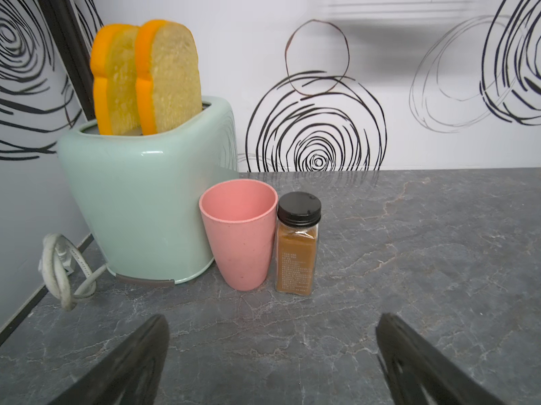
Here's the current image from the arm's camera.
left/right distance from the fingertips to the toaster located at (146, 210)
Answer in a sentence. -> I need to move sideways to line up with the toaster located at (146, 210), and the move is 11.5 centimetres left.
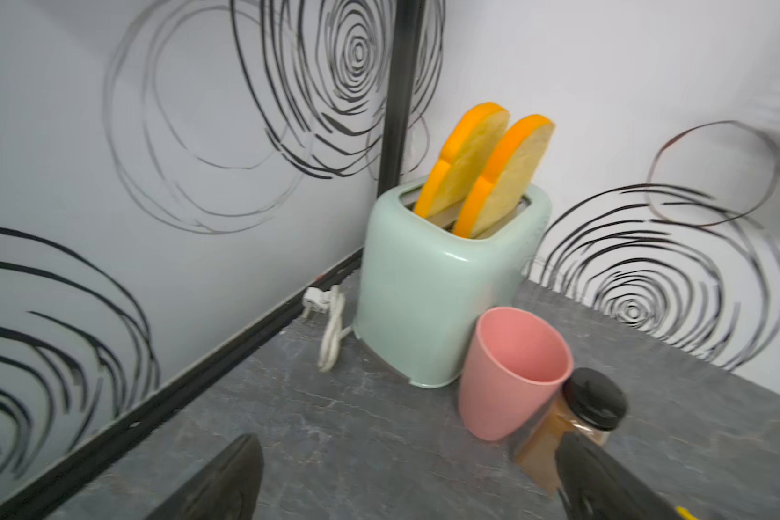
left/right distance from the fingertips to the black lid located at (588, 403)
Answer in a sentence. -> I need to move sideways to line up with the black lid located at (588, 403), and the move is 12.8 centimetres right.
